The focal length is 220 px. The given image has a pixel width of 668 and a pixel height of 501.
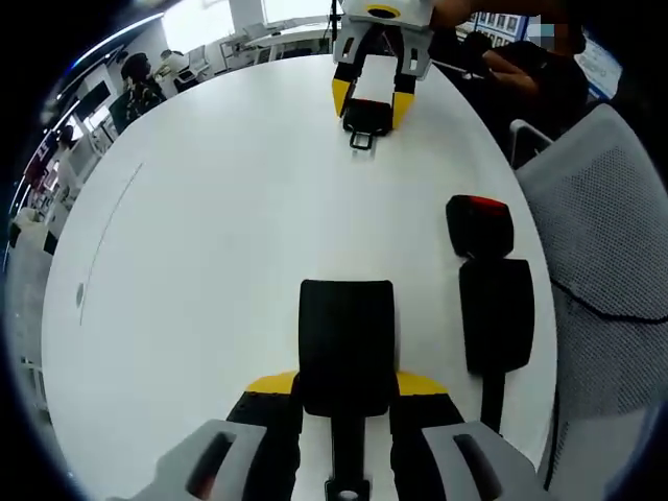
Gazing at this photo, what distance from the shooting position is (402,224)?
0.527 ft

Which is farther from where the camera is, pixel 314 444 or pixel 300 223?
pixel 300 223

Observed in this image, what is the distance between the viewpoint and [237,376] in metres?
0.121

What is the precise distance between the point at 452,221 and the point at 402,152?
0.095 meters

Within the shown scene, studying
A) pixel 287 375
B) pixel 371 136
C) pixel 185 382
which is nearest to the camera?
pixel 287 375

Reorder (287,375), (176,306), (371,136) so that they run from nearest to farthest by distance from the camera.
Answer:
1. (287,375)
2. (176,306)
3. (371,136)

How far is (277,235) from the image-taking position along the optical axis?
15.9 centimetres

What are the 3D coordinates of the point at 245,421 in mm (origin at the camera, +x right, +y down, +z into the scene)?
(-35, 55, 58)

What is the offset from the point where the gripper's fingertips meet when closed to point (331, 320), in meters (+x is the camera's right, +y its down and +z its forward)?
(-0.009, -0.033, -0.015)

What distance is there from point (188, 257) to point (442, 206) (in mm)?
219

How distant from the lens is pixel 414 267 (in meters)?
0.147

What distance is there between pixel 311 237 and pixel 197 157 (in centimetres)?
20.5

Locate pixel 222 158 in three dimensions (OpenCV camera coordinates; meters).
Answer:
(-0.137, -0.121, 0.202)

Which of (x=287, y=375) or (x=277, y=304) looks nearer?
(x=287, y=375)

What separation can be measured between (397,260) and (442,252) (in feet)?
0.119

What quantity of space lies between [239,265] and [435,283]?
141 millimetres

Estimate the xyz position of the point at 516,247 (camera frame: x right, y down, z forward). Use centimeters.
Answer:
(15.3, -1.5, 15.2)

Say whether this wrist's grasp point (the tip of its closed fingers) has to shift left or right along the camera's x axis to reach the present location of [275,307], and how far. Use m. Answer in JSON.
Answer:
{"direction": "left", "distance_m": 0.049}

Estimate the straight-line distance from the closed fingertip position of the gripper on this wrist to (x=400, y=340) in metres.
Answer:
0.036

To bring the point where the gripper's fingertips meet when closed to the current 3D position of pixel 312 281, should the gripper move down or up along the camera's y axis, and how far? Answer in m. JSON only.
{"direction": "up", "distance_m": 0.051}

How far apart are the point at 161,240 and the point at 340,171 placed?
0.189 m

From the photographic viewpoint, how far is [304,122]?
8.63 inches

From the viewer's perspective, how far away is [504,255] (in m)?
0.133

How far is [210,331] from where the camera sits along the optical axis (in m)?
0.132

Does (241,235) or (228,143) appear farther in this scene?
(228,143)

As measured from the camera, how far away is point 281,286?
0.473ft

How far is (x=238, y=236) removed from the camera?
0.160 metres
